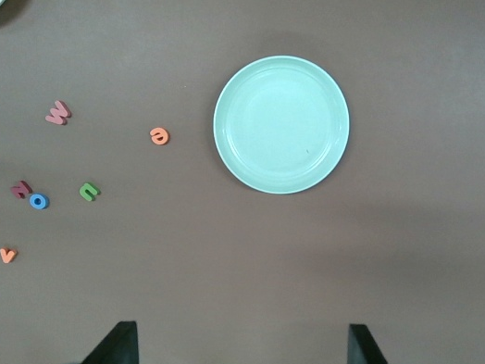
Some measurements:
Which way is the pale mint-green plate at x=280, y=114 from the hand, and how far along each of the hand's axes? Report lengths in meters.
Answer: right by 0.031 meters, up by 0.146 meters, forward by 0.392 meters
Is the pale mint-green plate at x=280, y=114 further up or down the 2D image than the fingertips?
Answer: up
